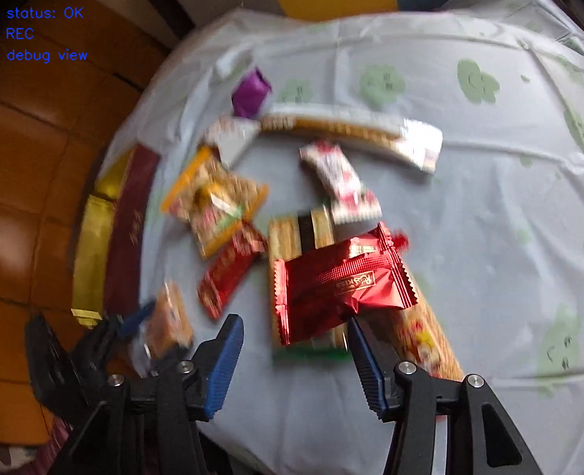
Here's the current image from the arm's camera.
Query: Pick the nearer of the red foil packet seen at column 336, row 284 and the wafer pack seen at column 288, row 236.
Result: The red foil packet.
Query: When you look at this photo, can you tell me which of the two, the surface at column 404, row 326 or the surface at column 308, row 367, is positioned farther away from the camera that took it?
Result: The surface at column 308, row 367.
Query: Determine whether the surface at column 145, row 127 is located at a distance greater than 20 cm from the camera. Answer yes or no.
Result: Yes.
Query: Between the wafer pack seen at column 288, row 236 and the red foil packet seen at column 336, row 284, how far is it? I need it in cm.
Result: 5.6 cm.
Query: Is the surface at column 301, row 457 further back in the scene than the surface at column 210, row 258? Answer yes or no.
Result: No.
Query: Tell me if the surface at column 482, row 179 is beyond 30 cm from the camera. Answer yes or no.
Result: No.
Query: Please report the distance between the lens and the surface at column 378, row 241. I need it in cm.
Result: 12.9 cm.
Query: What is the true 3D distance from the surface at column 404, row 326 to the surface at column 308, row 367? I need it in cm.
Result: 7.6 cm.
